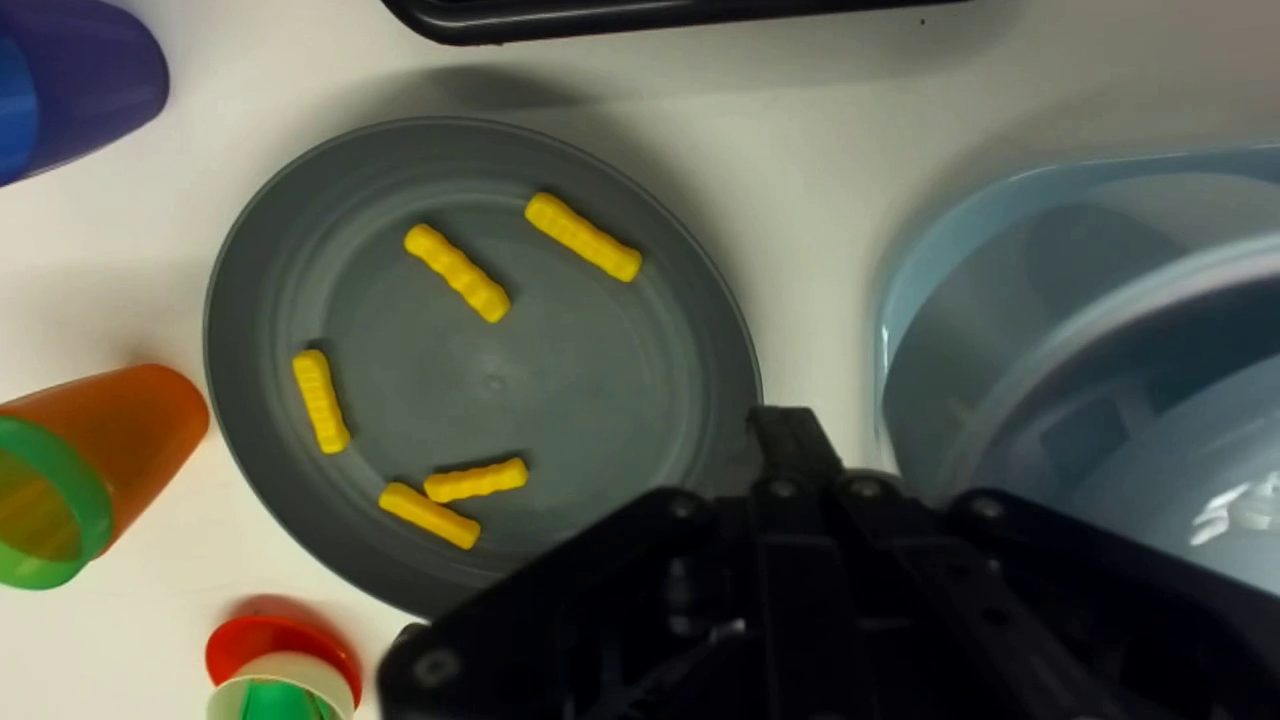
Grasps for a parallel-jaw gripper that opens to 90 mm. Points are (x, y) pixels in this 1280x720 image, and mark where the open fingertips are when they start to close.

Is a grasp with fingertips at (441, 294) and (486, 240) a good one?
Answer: Yes

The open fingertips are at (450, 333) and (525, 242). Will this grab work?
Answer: Yes

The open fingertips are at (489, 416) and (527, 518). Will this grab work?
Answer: Yes

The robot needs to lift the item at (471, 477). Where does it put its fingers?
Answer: [[469, 445], [492, 501]]

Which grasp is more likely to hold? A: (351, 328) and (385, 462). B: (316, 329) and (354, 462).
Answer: B

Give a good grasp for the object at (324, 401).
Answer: [[310, 335], [342, 458]]

